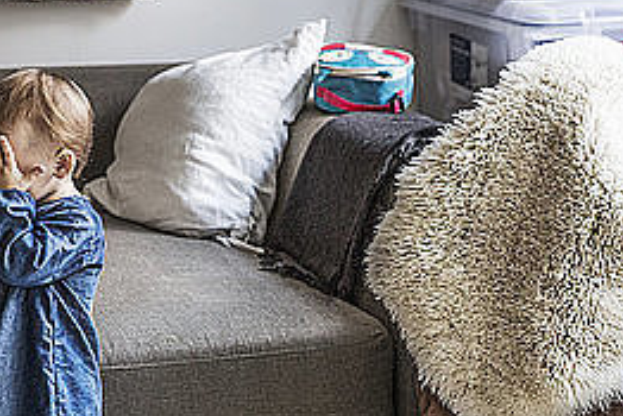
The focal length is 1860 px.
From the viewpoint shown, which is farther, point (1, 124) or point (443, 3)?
point (443, 3)

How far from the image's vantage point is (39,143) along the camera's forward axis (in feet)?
8.87

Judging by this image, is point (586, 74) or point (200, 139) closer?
point (586, 74)

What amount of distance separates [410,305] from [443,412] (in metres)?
0.18

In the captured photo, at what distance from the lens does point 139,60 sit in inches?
170

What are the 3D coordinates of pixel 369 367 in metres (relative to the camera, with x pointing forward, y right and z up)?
(3.24, 0.10, -0.28)

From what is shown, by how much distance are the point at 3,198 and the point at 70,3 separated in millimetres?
1672

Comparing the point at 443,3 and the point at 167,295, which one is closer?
the point at 167,295

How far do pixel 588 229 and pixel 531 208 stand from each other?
11 centimetres

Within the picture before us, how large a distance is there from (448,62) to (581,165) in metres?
1.50

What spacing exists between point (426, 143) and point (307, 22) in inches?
42.2

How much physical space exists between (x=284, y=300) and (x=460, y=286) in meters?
0.52

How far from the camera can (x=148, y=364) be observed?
311cm

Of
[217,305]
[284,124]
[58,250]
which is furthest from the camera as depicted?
[284,124]

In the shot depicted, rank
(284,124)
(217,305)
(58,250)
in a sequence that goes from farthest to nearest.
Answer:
(284,124)
(217,305)
(58,250)

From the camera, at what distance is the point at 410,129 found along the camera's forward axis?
139 inches

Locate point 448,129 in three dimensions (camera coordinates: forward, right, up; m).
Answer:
(3.09, 0.23, 0.13)

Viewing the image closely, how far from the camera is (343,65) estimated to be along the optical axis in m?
3.93

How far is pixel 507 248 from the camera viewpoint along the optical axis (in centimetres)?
292

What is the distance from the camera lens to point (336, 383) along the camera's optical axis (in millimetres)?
3221

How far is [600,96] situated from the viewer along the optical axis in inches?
115

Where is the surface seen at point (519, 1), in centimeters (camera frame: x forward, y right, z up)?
(403, 45, 45)

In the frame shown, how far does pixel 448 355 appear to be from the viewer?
2.93m
